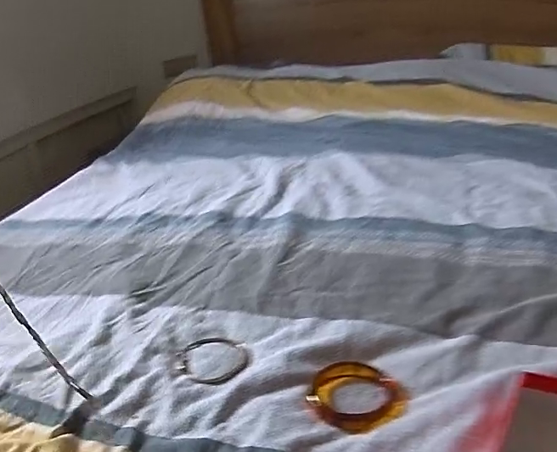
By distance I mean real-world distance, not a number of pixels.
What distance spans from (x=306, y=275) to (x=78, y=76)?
5.840ft

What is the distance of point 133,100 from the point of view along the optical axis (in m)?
2.34

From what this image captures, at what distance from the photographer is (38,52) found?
179.2cm

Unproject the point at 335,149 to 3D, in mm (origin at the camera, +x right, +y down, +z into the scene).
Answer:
(118, -163, 1094)

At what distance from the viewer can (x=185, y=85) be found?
170.9 cm

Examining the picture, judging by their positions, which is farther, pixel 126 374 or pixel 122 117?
pixel 122 117

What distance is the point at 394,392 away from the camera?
41.5 cm

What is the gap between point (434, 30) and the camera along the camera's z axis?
1716 millimetres

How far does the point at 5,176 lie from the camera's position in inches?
66.87

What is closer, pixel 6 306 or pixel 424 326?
pixel 424 326

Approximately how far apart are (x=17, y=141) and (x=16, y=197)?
8.15 inches

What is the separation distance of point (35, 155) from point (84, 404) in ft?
5.32

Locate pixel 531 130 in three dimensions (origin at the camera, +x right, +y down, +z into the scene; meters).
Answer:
(0.592, -0.257, 1.145)

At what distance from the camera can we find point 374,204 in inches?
31.12

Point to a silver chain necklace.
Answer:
[7,300]

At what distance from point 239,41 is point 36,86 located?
0.80 meters

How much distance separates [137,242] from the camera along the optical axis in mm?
779

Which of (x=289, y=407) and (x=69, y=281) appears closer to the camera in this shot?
(x=289, y=407)
